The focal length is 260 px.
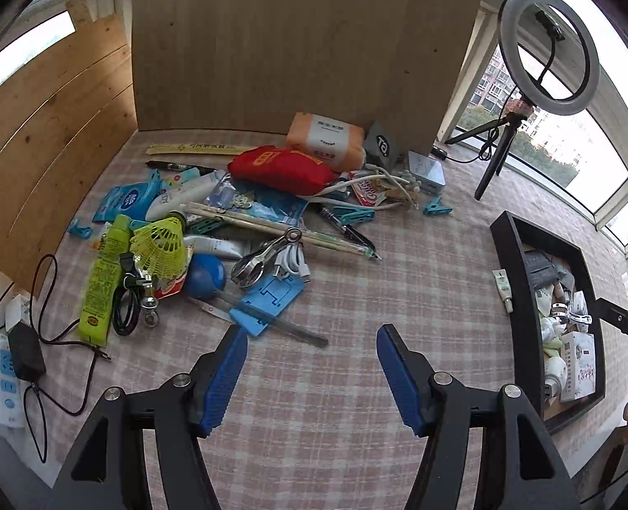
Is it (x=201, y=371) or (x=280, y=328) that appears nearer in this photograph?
(x=201, y=371)

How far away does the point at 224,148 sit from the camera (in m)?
0.324

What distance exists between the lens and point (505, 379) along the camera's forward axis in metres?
0.221

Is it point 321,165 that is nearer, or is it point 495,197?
point 321,165

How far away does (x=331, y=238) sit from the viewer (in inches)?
9.98

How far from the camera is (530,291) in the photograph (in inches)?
9.32

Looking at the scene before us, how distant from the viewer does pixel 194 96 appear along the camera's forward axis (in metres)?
0.312

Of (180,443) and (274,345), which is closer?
(180,443)

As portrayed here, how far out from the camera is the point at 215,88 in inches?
11.98

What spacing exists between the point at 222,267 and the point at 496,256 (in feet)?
1.219

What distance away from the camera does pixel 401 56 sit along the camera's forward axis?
0.251 metres

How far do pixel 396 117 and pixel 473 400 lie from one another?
1.216 ft

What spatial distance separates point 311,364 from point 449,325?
0.521 feet

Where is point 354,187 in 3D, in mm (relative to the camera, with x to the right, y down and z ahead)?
(51, -86, 312)

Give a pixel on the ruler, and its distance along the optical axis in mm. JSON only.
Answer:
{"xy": [275, 321], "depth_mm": 221}

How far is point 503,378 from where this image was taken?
8.73 inches

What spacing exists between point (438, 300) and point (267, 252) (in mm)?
195

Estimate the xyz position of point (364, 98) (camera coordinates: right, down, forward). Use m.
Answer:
(0.073, -0.223, 0.310)
